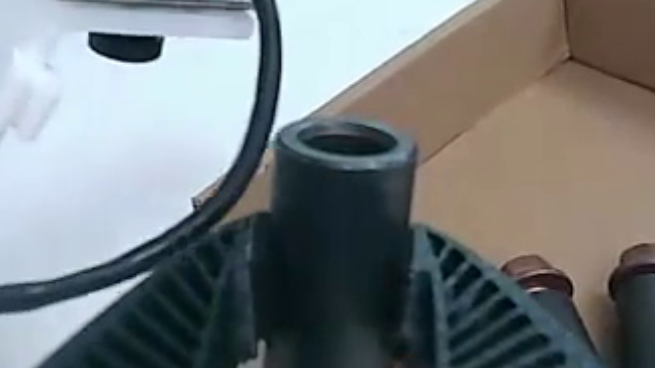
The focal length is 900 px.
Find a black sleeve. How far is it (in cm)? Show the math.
Position in the image: (342, 192)
Edges: (277, 261), (409, 268)
Apparent size = √((409 − 277)² + (268 − 261)²) = 132 px
Actual size ≈ 1.8 cm
Depth = focal length × actual size / apparent size = 900 × 1.8 / 132 = 12.3 cm
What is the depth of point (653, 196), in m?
0.287
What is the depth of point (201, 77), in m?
0.392
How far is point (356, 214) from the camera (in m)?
0.118
